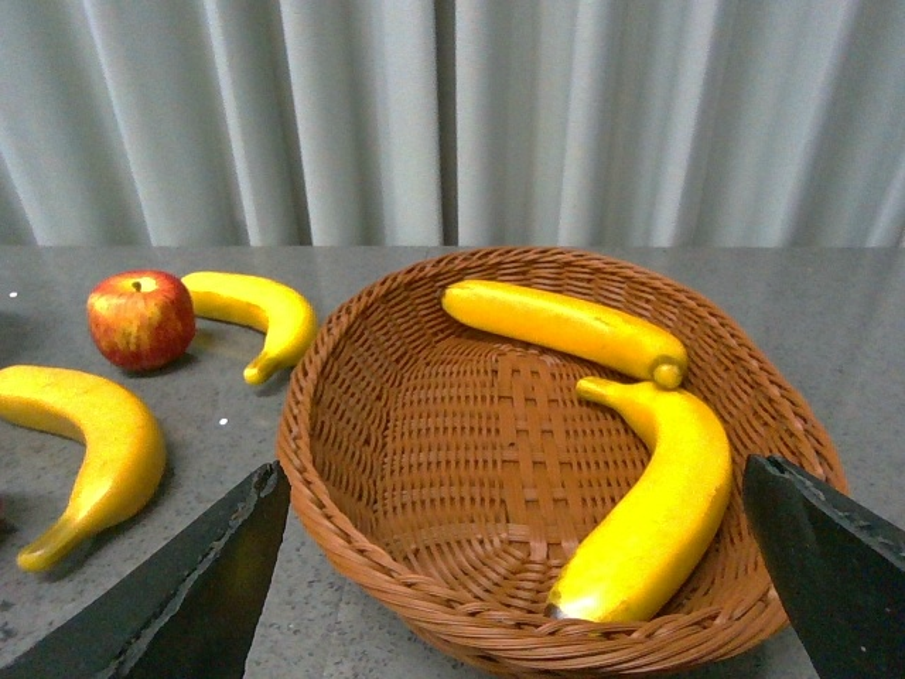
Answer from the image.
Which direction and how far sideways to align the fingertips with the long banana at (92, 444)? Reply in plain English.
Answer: Roughly 20.5 cm to the left for the long banana at (92, 444).
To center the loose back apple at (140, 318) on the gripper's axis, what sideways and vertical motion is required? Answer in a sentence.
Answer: To line the gripper up with the loose back apple at (140, 318) in its own frame, it should move 23.1 cm to the left and 11.3 cm down.
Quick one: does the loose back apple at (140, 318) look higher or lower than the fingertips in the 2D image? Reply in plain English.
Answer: The loose back apple at (140, 318) is higher in the 2D image.
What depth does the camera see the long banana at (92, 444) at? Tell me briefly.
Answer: Roughly 30.4 cm from the viewpoint.
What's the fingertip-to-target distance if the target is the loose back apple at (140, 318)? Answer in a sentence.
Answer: The gap is 37.8 cm.
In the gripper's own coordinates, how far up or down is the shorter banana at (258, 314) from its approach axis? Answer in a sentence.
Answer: The up/down move of the end effector in its own frame that lines it up with the shorter banana at (258, 314) is 13.6 cm down.
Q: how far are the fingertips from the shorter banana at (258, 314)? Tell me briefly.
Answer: Roughly 39.3 cm.
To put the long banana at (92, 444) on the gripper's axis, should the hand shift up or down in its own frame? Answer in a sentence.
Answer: For pointing at the long banana at (92, 444), the required vertical shift in the gripper's own frame is down.
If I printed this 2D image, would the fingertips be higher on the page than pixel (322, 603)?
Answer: Yes.
